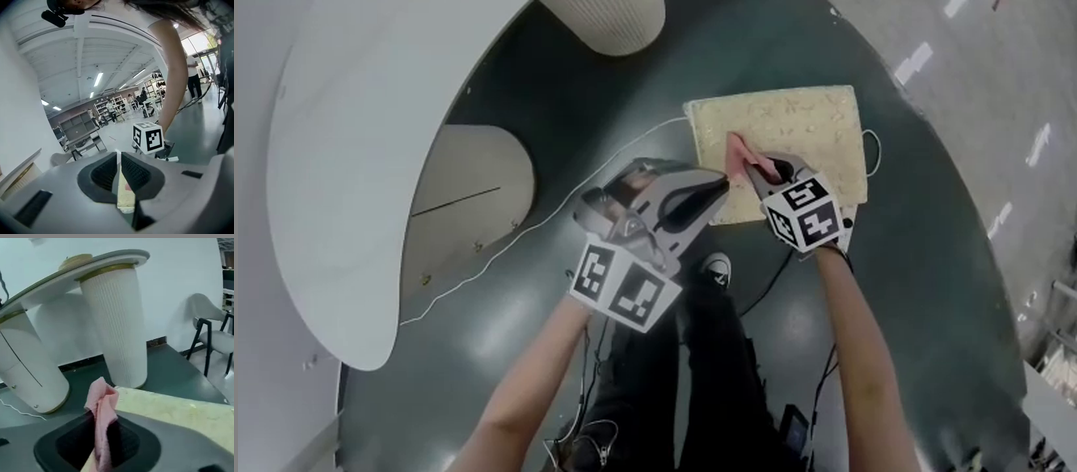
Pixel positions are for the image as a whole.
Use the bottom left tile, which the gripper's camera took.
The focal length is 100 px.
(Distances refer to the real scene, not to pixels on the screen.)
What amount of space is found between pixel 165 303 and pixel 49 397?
4.258ft

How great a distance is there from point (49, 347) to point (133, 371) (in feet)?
2.76

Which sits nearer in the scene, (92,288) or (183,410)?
(183,410)

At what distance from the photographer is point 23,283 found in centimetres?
54.3

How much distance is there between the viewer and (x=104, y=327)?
47.7 centimetres

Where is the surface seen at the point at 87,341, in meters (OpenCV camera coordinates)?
(-0.281, -0.134, 0.957)

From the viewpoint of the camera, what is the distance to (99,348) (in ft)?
3.37

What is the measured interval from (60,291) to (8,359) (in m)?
0.50

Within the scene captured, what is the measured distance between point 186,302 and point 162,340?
50.0 centimetres

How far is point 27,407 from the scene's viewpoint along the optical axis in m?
0.68

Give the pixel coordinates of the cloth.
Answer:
(101, 405)

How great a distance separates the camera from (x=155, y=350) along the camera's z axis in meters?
1.08

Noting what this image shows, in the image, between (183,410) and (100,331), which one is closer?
(183,410)

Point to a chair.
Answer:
(213, 333)

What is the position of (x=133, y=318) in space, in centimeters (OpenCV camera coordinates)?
(7.8, -16.9, 46.5)

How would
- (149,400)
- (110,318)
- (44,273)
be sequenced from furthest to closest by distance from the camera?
(44,273) > (110,318) > (149,400)

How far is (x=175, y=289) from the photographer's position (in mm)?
870

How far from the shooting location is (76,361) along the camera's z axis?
3.409ft

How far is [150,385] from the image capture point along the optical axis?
0.74 m
